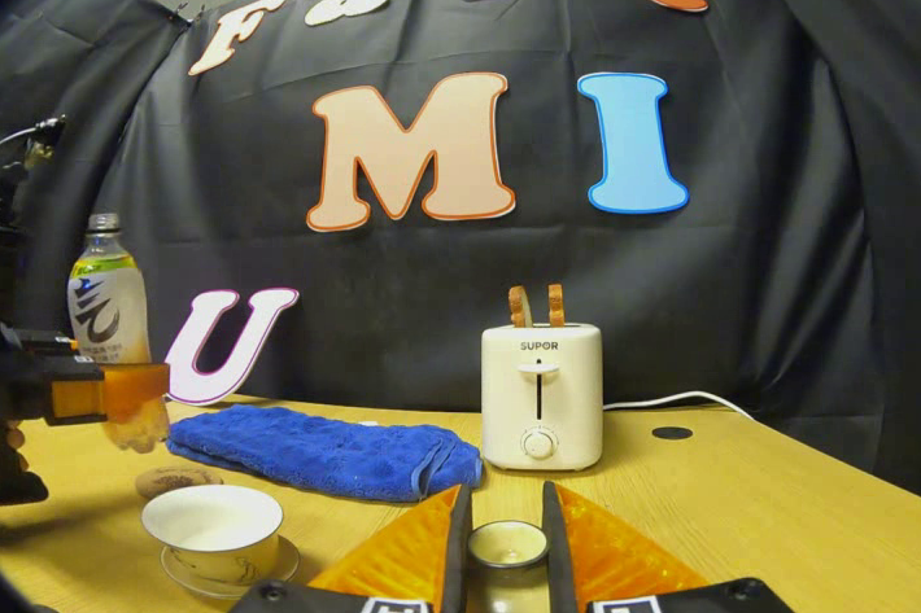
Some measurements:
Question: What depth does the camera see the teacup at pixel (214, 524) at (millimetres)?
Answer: 175 millimetres from the camera.

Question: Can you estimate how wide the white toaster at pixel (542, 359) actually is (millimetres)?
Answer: I'd say 127 millimetres.

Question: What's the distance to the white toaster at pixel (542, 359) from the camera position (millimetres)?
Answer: Estimated at 406 millimetres.

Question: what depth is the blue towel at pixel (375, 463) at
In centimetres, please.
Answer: The blue towel at pixel (375, 463) sits about 37.1 centimetres away.

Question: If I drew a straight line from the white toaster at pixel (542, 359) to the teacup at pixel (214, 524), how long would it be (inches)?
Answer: Just about 13.0 inches.

